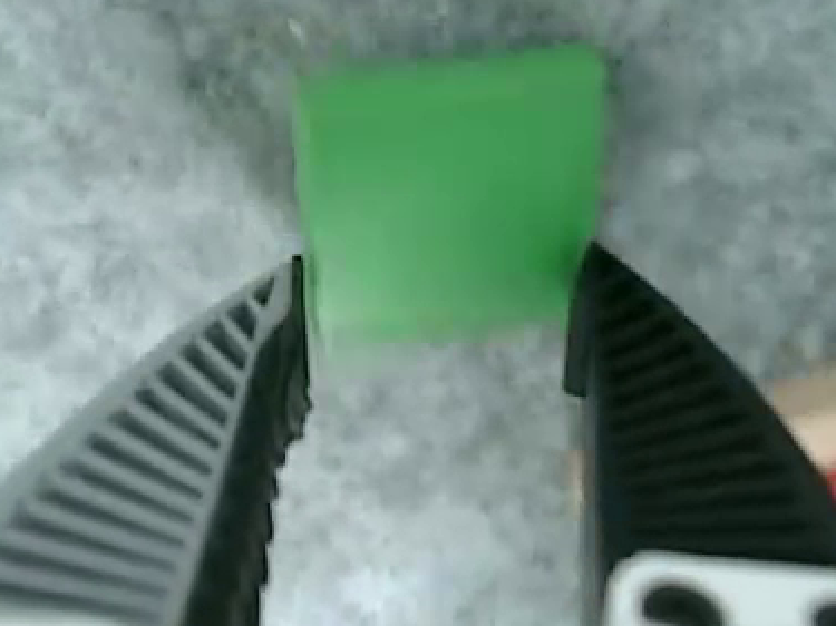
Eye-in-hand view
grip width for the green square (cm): 3.5
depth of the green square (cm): 11.6
